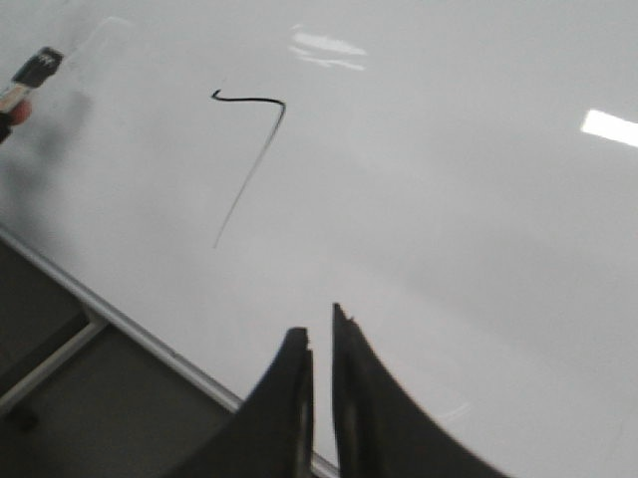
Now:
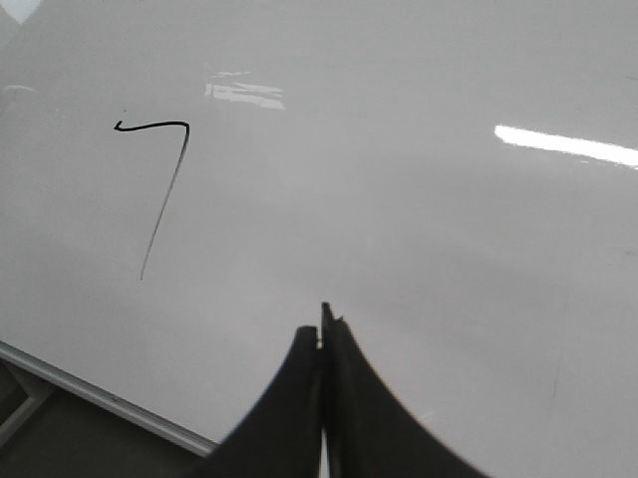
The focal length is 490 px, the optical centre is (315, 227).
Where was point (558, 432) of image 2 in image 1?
out of view
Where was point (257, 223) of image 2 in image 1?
[338, 216]
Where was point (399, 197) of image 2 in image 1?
[495, 219]
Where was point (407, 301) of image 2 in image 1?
[483, 327]
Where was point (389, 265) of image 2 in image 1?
[470, 287]
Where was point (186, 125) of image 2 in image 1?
[282, 105]
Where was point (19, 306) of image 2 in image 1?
[98, 249]
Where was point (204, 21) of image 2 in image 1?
out of view
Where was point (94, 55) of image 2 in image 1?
[202, 18]
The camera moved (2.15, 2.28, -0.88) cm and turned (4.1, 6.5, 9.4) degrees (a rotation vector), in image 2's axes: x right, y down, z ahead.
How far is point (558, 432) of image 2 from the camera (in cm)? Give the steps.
Match in image 1: out of view, so can't triangulate
Depth by eye ≈ 31.7 cm
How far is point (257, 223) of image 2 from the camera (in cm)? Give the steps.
Match in image 1: (338, 216)
Lens distortion: small
Corrected for the turn = (338, 216) rotated by (-4.1, -6.5, -9.4) degrees = (283, 252)
Parallax in y = 252 - 223 = 29 px
Pixels from centre = 252 - 227 = 25 px
Depth = (focal length · move down - pixels from centre · move ahead) / parallax = (490 · 2.28 - 25 · (-0.88)) / 29 = (1117.2 - (-22)) / 29 = 1139.2 / 29 = 39.3 cm
